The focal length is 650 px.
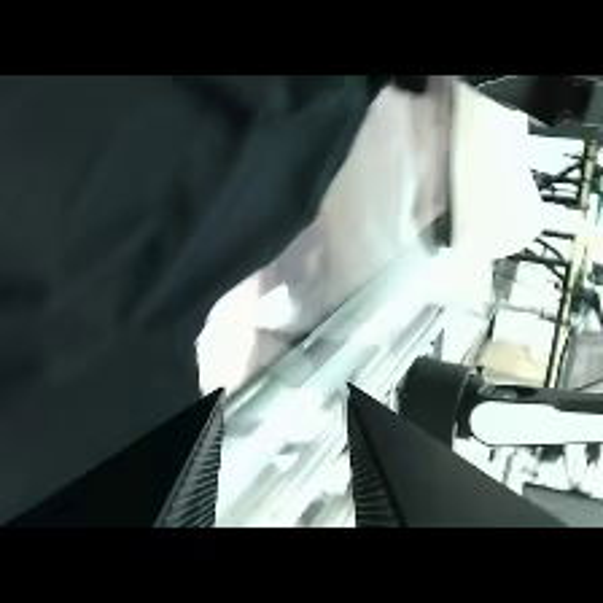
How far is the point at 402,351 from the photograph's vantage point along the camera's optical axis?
81.6 centimetres

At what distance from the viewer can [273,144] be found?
0.462 metres

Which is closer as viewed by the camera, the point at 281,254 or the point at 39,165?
the point at 39,165

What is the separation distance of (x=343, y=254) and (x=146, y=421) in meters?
0.295

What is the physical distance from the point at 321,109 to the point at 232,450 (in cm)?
27.8

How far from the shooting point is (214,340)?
1.500 feet

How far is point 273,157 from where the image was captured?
46.5 centimetres

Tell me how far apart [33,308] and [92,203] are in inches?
2.38

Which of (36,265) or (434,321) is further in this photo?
(434,321)

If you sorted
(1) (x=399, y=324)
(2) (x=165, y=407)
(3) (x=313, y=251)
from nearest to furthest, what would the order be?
1. (2) (x=165, y=407)
2. (3) (x=313, y=251)
3. (1) (x=399, y=324)

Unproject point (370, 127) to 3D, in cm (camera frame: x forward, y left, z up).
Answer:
(61.7, -8.5, 17.6)

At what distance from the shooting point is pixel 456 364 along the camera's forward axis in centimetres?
80.7

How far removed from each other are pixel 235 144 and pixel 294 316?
182mm

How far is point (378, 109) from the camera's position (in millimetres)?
624

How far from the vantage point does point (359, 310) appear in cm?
69.0

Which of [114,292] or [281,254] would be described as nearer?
[114,292]

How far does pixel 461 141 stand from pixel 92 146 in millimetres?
637

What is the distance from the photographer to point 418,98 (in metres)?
0.711

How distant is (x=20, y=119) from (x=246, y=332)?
24.9cm

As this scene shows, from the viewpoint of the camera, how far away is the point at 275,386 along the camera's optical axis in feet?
1.807

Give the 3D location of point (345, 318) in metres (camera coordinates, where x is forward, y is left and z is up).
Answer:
(0.661, -0.066, -0.007)

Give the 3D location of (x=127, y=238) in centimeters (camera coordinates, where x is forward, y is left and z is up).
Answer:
(35.0, 8.3, 4.0)

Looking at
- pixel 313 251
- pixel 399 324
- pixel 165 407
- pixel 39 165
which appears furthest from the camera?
pixel 399 324
